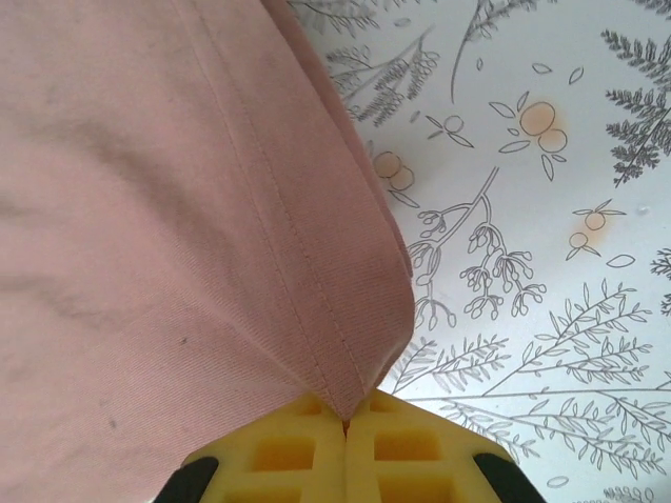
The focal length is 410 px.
real distance the point at (416,89) to the point at (499,109): 1.3 in
lens-to-point at (68,24) distance: 7.2 in
measured depth of the point at (636,152): 5.7 in
camera range to the point at (499,109): 6.0 in
the point at (636,152) → the point at (349,35) length: 4.5 in
